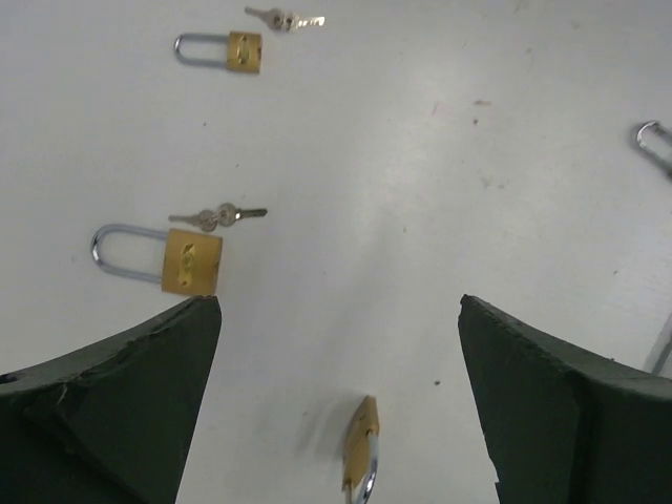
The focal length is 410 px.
State the lateral offset of the long-shackled brass padlock at (244, 46) with respect to the gripper tips. Left 3.2 inches
How far apart are the jaw tips and the key at (229, 214)? 9.5 inches
How far forward, along the gripper's axis, is the long-shackled brass padlock at (244, 46) from the tips of the jaws? 10.5 inches
